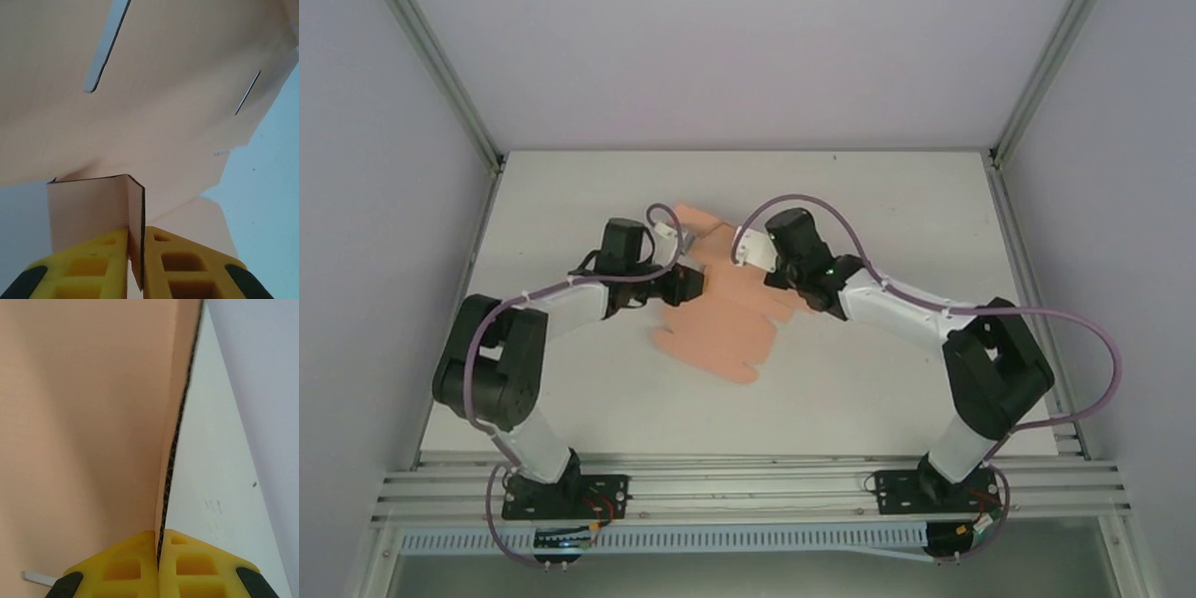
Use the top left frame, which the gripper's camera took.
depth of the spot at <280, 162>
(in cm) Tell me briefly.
From the viewpoint of this photo, the spot at <280, 162> is 32.9 centimetres away.
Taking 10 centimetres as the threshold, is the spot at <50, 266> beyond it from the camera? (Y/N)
N
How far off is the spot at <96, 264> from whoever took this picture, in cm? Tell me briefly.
The spot at <96, 264> appears at a camera distance of 6.9 centimetres.
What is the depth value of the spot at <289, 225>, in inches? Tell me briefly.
The depth of the spot at <289, 225> is 11.2 inches.
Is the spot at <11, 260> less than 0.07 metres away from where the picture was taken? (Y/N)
N
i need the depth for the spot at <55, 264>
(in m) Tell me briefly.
The spot at <55, 264> sits 0.063 metres from the camera.
